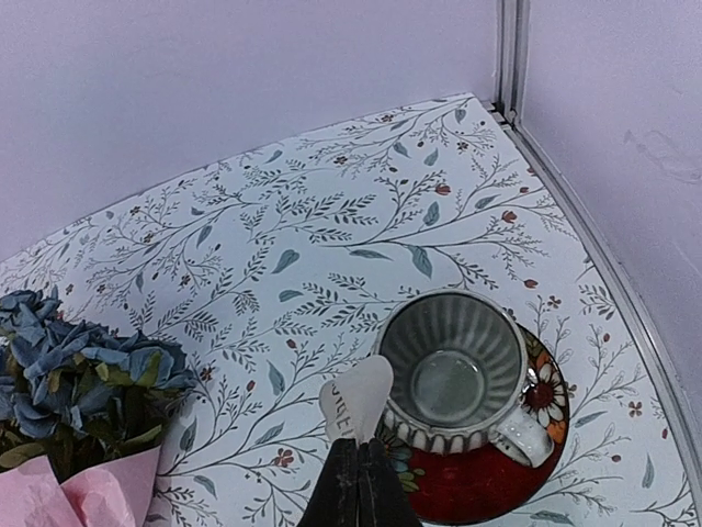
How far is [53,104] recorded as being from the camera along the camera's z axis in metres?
0.335

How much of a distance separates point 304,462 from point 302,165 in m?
0.323

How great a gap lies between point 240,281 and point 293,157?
177 millimetres

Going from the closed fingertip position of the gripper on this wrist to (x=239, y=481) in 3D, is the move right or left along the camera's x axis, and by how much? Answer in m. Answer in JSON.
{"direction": "left", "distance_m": 0.090}

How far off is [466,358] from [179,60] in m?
0.419

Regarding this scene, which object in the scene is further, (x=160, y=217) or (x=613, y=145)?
(x=160, y=217)

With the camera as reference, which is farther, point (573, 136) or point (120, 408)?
point (573, 136)

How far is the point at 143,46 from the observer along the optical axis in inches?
12.70

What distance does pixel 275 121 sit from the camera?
44.7 cm

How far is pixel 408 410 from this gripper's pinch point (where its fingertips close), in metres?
0.164

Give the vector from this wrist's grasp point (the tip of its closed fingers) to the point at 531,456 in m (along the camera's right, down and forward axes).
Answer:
(0.093, 0.051, 0.071)

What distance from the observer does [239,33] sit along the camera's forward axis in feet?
1.127

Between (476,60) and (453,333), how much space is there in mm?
361

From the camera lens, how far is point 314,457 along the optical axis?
0.830ft

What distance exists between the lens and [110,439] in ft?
0.694

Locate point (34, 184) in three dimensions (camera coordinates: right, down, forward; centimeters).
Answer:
(-47.9, -11.4, 41.2)

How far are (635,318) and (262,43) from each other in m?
0.493

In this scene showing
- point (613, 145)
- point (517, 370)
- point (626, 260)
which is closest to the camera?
point (517, 370)

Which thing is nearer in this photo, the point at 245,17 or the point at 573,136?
the point at 245,17

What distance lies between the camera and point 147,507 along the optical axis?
0.733ft

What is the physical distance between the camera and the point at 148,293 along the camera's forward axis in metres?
0.374

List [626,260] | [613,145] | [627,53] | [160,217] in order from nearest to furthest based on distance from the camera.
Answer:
[627,53], [613,145], [626,260], [160,217]

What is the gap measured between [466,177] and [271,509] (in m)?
0.358

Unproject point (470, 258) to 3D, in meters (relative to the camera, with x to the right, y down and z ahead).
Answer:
(0.104, -0.002, 0.321)

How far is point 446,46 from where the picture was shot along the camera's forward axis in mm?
398

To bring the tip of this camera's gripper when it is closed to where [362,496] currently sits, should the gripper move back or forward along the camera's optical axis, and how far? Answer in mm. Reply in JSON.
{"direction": "back", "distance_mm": 27}

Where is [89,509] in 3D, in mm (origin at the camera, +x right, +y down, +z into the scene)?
(-202, 191, 192)
